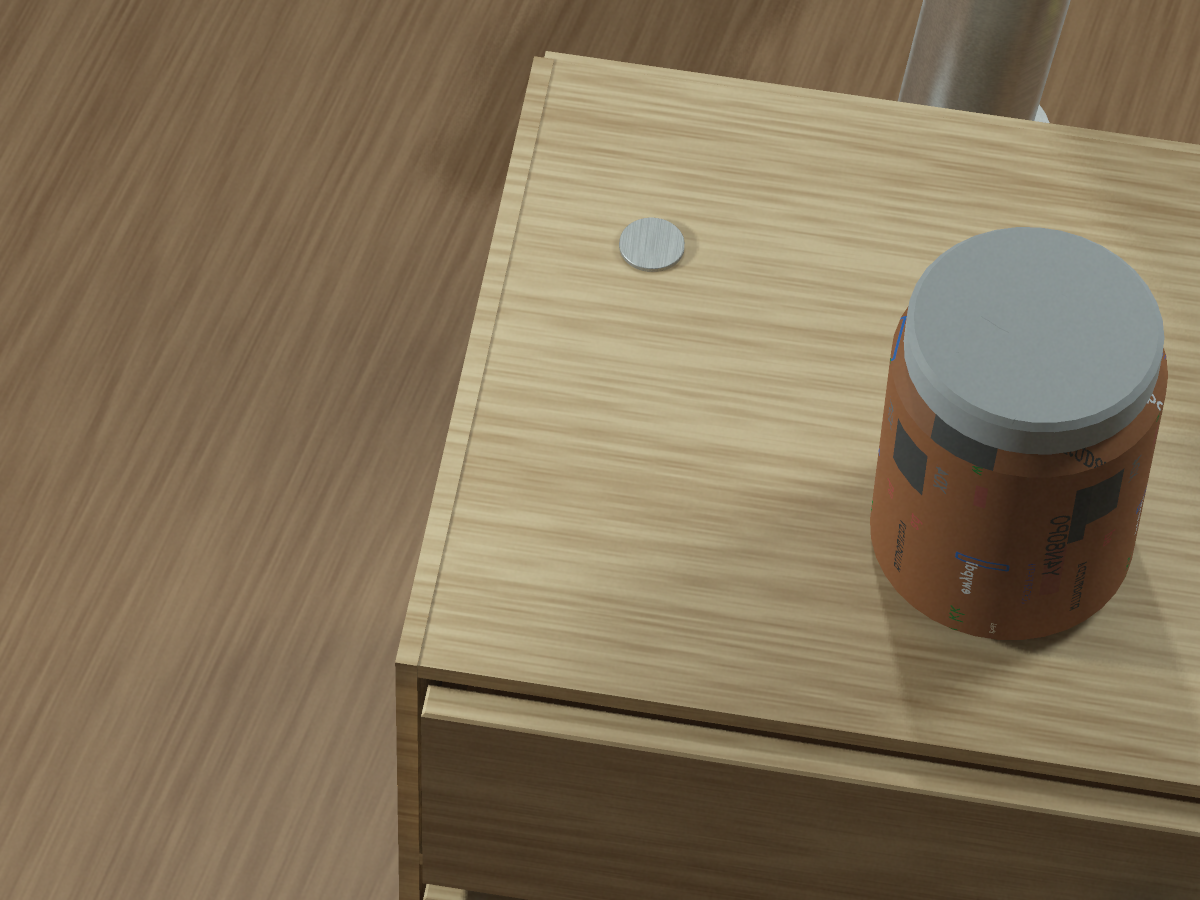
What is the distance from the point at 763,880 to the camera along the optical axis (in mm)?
1504

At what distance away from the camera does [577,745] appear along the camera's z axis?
1.457 m

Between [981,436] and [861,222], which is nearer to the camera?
[981,436]

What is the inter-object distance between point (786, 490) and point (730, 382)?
45 mm

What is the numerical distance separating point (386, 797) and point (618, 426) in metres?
0.359

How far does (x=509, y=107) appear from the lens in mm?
2035

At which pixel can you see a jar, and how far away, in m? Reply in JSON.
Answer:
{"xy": [1018, 433], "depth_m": 1.381}

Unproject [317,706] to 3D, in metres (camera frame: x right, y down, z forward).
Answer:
(-0.110, 0.100, 1.855)

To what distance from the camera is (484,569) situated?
1480 millimetres

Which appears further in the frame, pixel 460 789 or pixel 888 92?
pixel 888 92

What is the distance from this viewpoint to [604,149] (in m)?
1.580

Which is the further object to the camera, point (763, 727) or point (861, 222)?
point (861, 222)

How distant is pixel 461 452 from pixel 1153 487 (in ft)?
0.721

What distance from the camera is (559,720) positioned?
4.784 ft

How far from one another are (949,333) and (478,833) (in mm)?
239

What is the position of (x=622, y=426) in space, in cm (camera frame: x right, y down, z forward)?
(0.7, -0.7, 151.3)

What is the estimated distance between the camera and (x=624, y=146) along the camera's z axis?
5.186ft

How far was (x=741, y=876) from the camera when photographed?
4.934 feet
